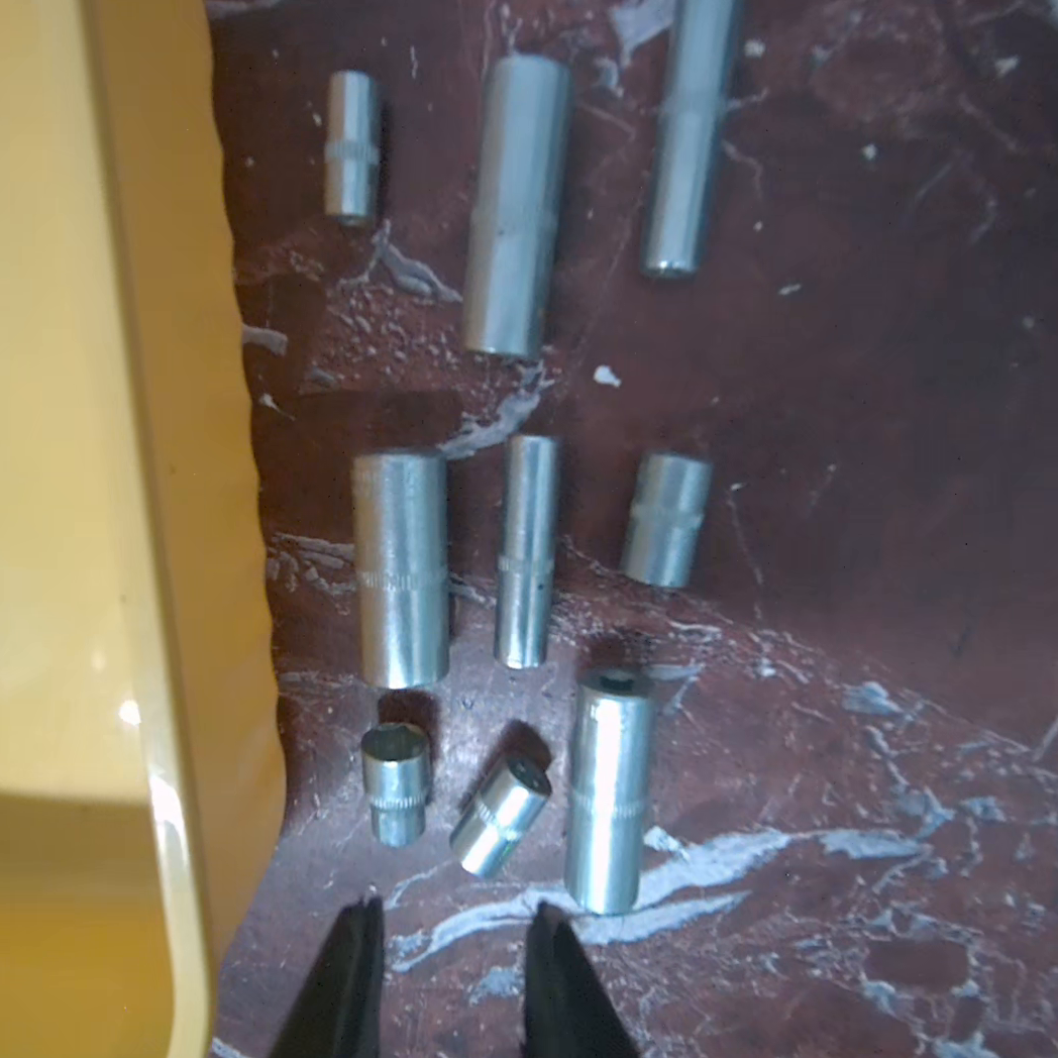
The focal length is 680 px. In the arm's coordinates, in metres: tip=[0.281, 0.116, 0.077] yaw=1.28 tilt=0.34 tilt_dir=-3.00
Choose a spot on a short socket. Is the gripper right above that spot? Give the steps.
Short socket: at (674, 479)
Where the gripper would land: (493, 728)
Offset right in the picture ≈ 0.036 m
Offset up in the picture ≈ 0.057 m
Picture right, in the arm's axes = (cos(yaw), sin(yaw)) = (cos(1.28), sin(1.28)) = (0.287, 0.958)
Picture up, in the arm's axes = (-sin(yaw), cos(yaw)) = (-0.958, 0.287)
Move = offset right × picture right + offset up × picture up = 0.036 × (0.287, 0.958) + 0.057 × (-0.958, 0.287) = (-0.044, 0.051) m
Target = tip + move = (0.281, 0.116) + (-0.044, 0.051) = (0.237, 0.167) m
Distance to move = √((-0.044)² + 0.051²) = 0.067 m
Lined up (within 0.02 m)? 0.067 ≥ 0.02, so no
